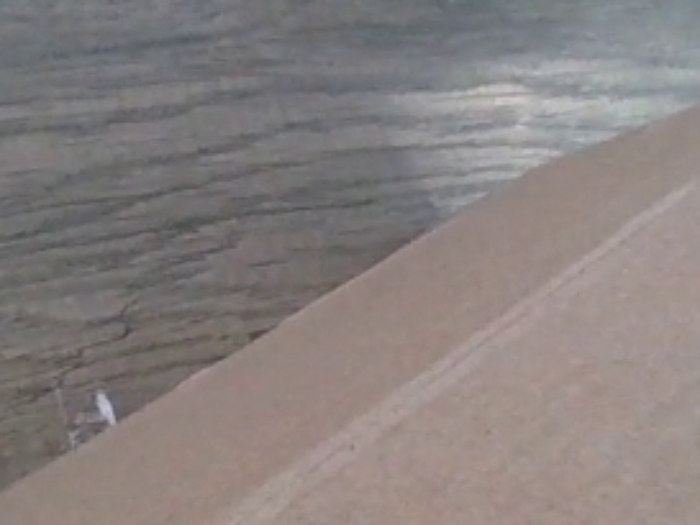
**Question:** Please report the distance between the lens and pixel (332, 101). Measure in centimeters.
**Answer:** 28.7 cm

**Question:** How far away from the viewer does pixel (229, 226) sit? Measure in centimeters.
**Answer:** 26.0 cm

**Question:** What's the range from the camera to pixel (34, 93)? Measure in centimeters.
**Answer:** 23.9 cm

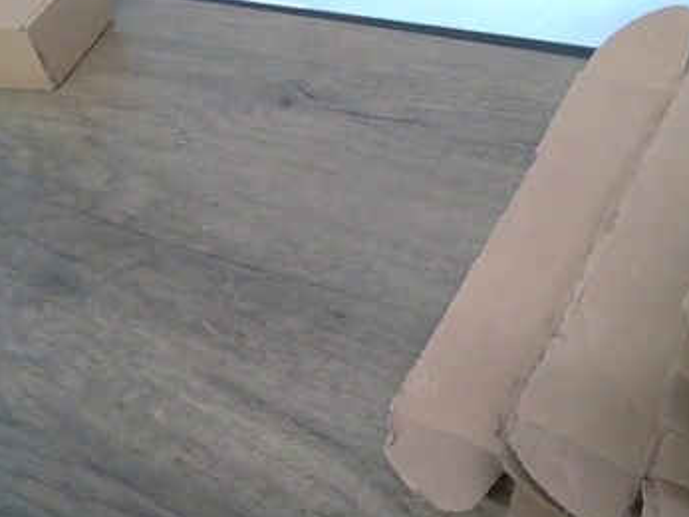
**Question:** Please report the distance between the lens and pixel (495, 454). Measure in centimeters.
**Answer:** 32.4 cm

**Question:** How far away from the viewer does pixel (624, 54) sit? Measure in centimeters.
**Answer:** 47.1 cm

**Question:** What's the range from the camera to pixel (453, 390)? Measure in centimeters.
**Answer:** 34.8 cm

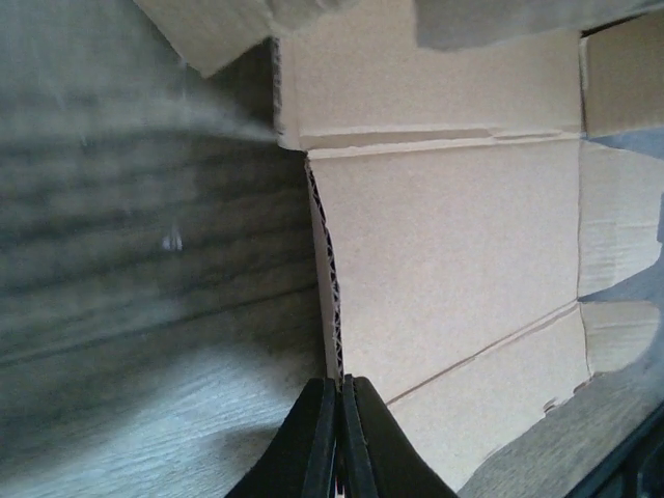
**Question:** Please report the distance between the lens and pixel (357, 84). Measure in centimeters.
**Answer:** 13.3 cm

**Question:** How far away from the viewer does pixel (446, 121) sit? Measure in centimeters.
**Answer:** 15.8 cm

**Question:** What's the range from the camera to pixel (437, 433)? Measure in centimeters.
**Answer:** 17.6 cm

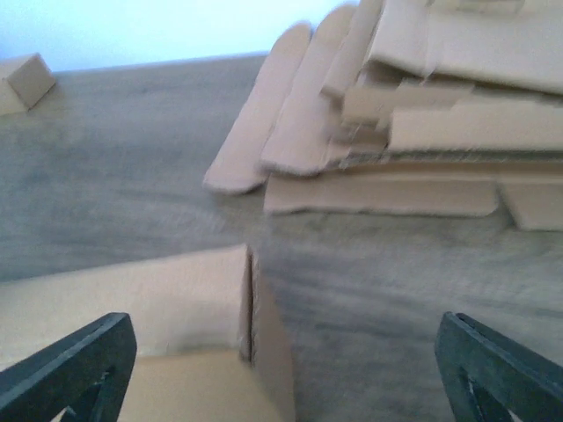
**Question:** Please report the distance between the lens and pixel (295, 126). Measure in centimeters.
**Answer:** 33.5 cm

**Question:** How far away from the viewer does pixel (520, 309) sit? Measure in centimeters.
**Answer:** 19.1 cm

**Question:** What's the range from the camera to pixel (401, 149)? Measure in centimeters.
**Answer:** 24.6 cm

